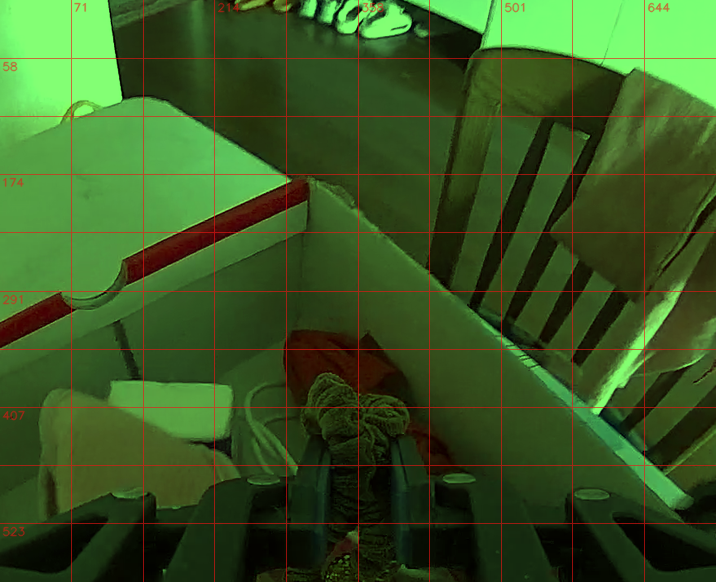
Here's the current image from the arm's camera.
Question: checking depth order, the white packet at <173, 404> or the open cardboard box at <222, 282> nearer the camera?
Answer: The white packet.

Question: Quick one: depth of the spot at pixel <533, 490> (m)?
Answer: 0.225 meters.

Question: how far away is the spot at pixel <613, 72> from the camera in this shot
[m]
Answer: 0.536 meters.

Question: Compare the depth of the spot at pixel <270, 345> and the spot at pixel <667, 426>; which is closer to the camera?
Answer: The spot at pixel <270, 345>.

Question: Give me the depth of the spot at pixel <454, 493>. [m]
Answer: 0.098 meters.

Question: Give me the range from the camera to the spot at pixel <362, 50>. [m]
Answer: 2.083 meters.

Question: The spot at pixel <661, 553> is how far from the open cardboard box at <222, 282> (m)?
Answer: 0.222 meters.

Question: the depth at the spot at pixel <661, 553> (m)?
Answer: 0.075 meters.

